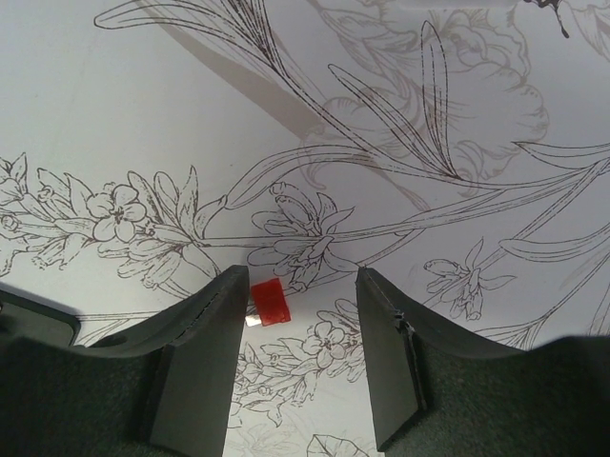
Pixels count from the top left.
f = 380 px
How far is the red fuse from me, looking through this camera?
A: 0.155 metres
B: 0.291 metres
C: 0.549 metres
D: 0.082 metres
A
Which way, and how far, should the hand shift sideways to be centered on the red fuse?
Left: 0.011 metres
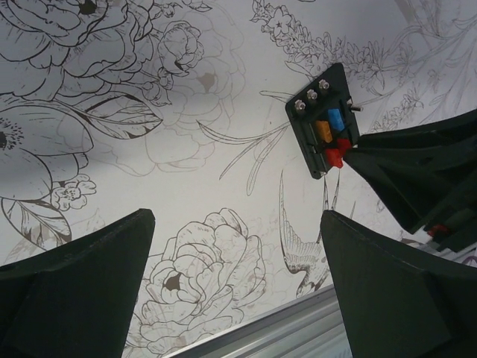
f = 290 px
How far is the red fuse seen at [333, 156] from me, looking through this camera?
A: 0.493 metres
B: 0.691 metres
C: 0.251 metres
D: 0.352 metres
C
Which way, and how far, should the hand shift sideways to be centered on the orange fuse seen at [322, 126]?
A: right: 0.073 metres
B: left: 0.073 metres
A
